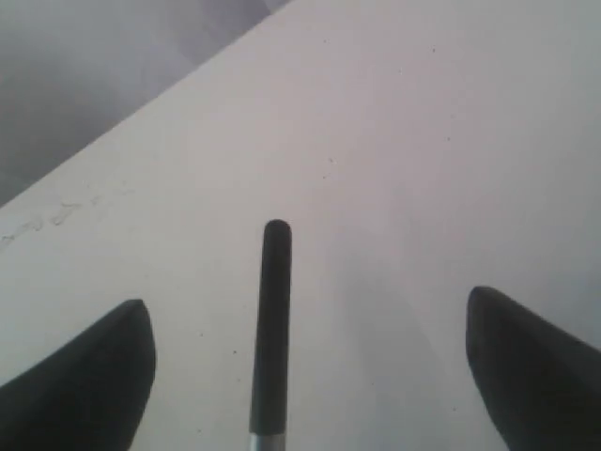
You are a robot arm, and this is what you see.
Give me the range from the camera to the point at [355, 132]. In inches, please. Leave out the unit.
7.2

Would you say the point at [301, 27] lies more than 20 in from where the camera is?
No

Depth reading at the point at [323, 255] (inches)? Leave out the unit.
6.7

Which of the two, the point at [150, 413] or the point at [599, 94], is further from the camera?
point at [150, 413]

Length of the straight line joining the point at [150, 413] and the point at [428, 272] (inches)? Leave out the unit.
4.7

